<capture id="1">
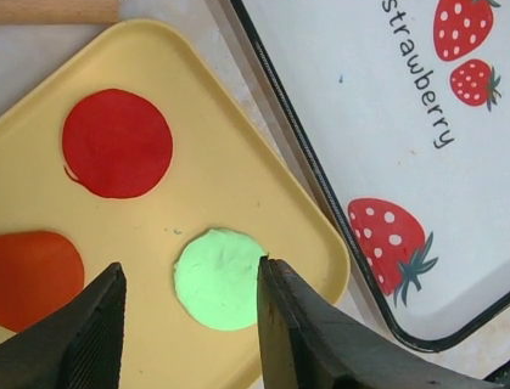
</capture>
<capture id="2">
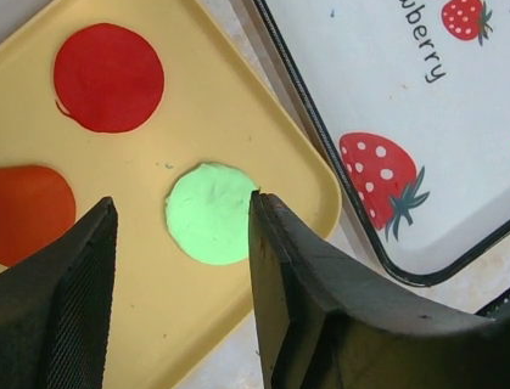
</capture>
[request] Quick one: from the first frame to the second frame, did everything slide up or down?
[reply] up
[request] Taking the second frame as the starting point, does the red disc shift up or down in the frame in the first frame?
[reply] down
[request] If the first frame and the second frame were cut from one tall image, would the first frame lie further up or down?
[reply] up
